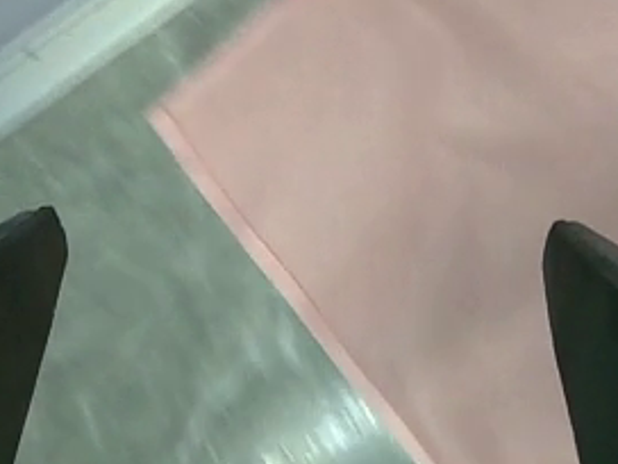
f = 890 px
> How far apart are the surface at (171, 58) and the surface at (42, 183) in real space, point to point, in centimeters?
8.3
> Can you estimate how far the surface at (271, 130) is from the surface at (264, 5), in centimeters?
5.6
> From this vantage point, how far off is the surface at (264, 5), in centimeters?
38.7
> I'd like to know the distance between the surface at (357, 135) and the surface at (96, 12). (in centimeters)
13.9
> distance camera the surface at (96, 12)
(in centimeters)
40.8
